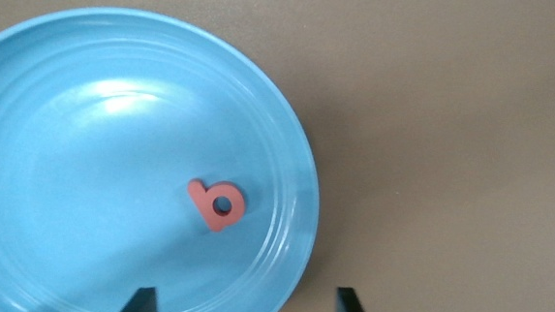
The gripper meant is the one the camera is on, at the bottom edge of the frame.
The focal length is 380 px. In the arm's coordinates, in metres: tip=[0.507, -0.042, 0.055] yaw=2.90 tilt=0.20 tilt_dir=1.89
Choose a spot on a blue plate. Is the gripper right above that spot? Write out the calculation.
Blue plate: at (75, 166)
Spot straight below the gripper: (241, 240)
Offset right in the image ≈ -0.087 m
Offset up in the image ≈ 0.050 m
Image right, in the arm's axes = (cos(yaw), sin(yaw)) = (cos(2.90), sin(2.90)) = (-0.971, 0.239)
Image up, in the arm's axes = (-sin(yaw), cos(yaw)) = (-0.239, -0.971)
Move = offset right × image right + offset up × image up = -0.087 × (-0.971, 0.239) + 0.050 × (-0.239, -0.971) = (0.073, -0.069) m
Goal = tip + move = (0.507, -0.042) + (0.073, -0.069) = (0.580, -0.111) m
Distance to move = √(0.073² + (-0.069)²) = 0.100 m
Lined up (within 0.02 m)? 0.100 ≥ 0.02, so no
